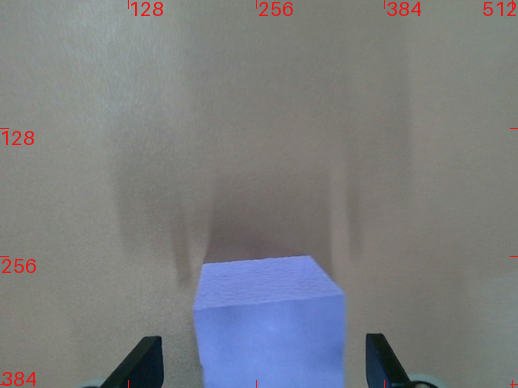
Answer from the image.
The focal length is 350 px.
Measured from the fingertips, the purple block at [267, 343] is 36 mm away.
